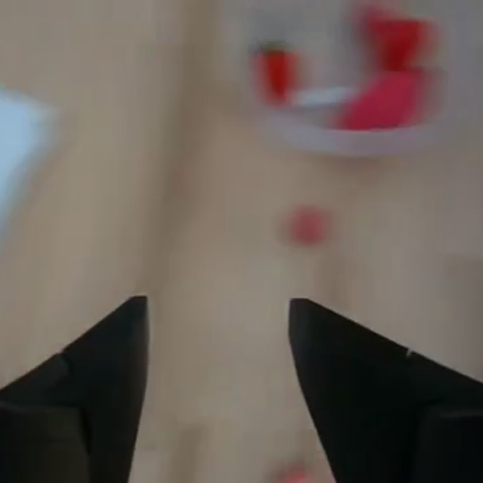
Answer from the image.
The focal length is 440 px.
| the red strawberry at column 277, row 59 aperture needed | 3.3 centimetres |
| viewer distance to the red strawberry at column 277, row 59 | 36.4 centimetres |
